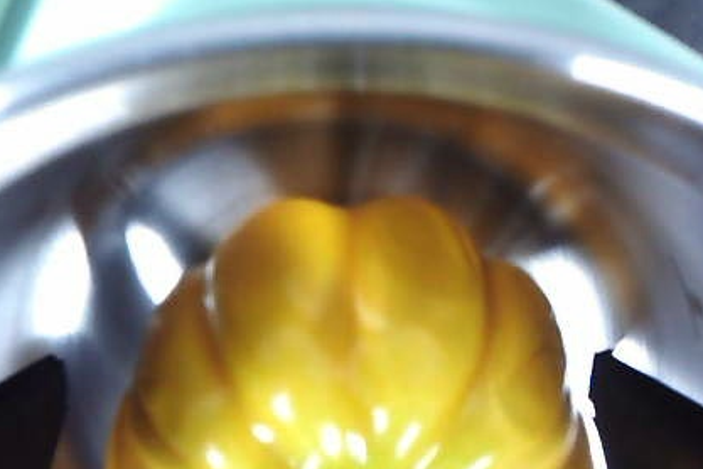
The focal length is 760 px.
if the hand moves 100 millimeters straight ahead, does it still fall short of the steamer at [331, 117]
No.

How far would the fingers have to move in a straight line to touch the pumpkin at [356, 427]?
My estimate: 25 millimeters.

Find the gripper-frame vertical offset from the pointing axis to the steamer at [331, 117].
You'd move 29 millimeters up.

